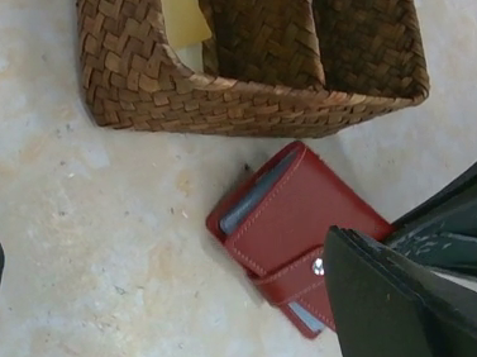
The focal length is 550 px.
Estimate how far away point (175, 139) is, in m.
0.318
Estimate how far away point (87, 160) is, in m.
0.286
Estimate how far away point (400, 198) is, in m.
0.413
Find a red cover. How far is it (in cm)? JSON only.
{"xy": [309, 203], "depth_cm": 31.1}
